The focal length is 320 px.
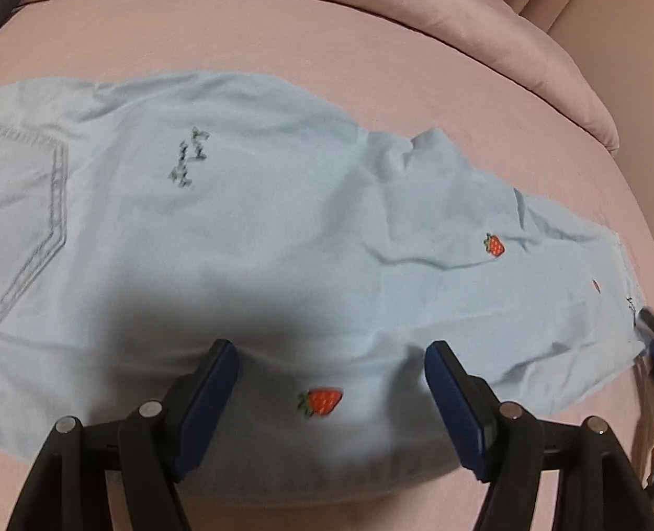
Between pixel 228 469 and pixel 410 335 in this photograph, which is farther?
pixel 410 335

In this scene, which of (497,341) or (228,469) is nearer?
(228,469)

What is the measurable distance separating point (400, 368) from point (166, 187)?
12.5cm

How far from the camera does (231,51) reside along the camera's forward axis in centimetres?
17.3

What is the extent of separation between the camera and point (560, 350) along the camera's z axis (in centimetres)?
16.4

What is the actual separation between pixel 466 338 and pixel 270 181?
120 mm

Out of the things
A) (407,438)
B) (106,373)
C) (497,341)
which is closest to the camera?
(106,373)

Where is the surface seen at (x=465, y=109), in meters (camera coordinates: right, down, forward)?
(0.120, -0.136, 0.239)

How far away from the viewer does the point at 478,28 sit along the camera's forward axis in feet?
1.001

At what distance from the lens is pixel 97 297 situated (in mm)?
97

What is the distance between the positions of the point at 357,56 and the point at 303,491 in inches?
10.79

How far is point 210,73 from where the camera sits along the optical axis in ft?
0.521

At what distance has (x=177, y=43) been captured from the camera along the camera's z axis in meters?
0.162

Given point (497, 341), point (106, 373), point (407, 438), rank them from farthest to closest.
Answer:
point (497, 341) → point (407, 438) → point (106, 373)

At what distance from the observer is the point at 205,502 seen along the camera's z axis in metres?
0.085

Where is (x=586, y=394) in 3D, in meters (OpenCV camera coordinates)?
(0.182, 0.092, 0.158)

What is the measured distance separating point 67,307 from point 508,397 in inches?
8.01

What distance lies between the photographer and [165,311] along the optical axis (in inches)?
4.19

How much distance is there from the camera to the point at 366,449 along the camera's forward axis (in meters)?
0.110

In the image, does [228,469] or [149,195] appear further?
[149,195]

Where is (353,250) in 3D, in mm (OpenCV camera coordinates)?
(12, -7, 142)

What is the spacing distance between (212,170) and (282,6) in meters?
0.222

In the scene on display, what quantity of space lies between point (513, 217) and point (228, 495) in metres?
0.232
